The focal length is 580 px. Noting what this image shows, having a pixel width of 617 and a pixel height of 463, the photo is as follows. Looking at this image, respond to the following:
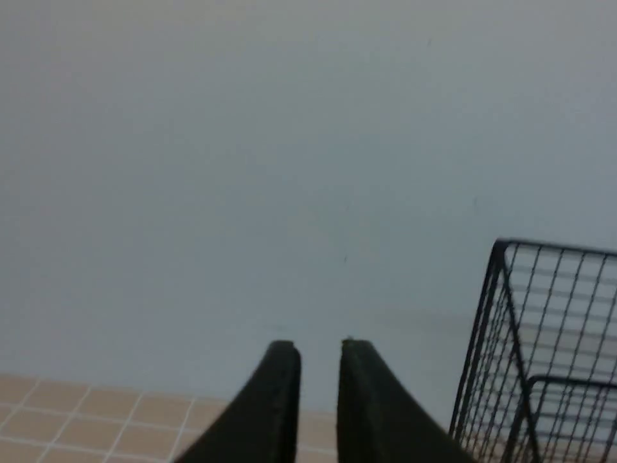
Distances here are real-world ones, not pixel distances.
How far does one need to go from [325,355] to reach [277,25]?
0.879 feet

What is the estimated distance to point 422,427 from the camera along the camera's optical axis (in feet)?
0.264

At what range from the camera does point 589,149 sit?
415 millimetres

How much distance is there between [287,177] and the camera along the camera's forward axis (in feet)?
1.449

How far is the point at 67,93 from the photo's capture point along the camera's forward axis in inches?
16.66

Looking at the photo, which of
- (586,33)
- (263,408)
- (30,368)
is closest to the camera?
(263,408)

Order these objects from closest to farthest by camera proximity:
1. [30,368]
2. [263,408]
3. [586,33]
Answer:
[263,408] → [586,33] → [30,368]

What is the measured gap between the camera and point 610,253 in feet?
1.435

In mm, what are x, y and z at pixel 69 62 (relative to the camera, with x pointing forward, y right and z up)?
(415, -169, 120)

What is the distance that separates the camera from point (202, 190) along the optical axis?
449mm

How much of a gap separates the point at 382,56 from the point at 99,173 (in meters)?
0.228

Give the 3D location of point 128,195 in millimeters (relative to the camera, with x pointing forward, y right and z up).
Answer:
(452, -139, 28)

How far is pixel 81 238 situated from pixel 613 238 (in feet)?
1.365

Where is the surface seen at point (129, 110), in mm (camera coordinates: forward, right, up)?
(426, -130, 88)

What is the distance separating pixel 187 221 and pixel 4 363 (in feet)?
0.715

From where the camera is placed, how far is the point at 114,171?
0.445 metres

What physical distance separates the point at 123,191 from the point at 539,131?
1.023 ft

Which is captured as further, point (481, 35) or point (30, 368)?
point (30, 368)

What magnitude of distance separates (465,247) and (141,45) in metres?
0.283

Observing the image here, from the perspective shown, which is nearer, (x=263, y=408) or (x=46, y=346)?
(x=263, y=408)

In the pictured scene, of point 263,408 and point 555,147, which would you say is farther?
point 555,147

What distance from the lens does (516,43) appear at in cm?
39.3

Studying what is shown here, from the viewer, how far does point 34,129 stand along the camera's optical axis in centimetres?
43.5
